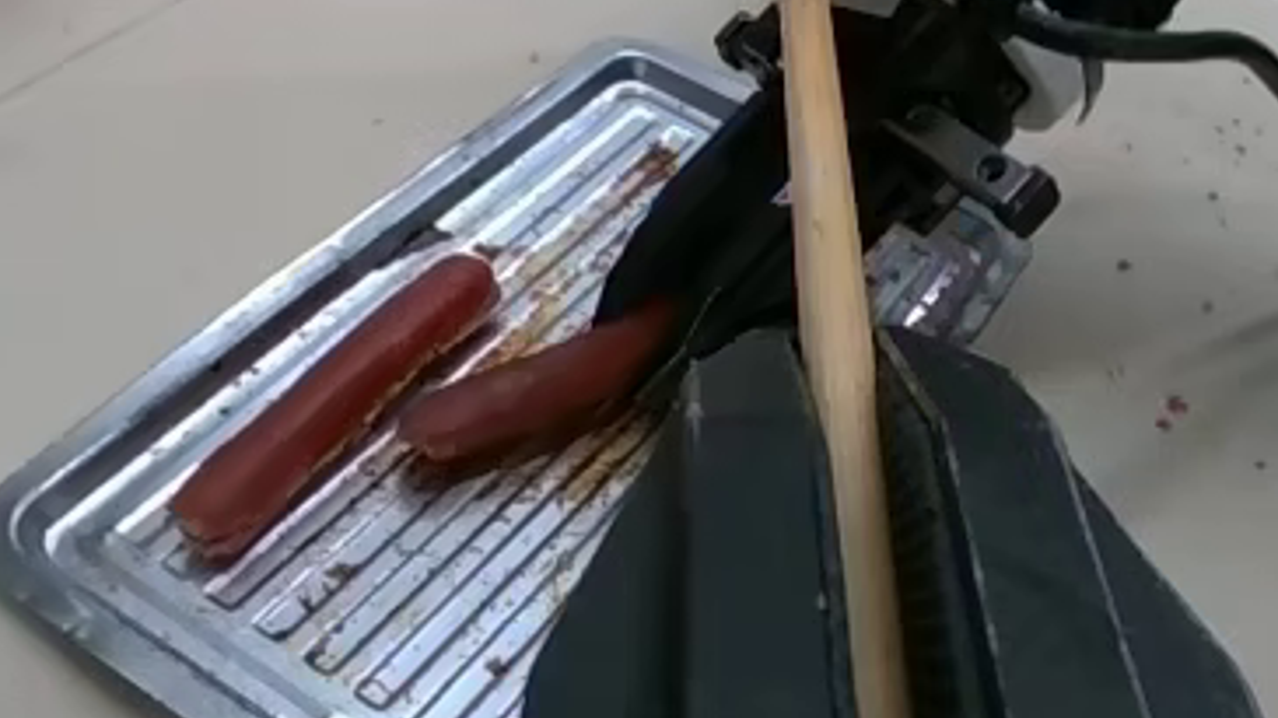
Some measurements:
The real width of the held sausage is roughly 21 millimetres.
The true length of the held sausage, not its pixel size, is 59 millimetres.
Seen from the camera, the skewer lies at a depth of 94 millimetres.
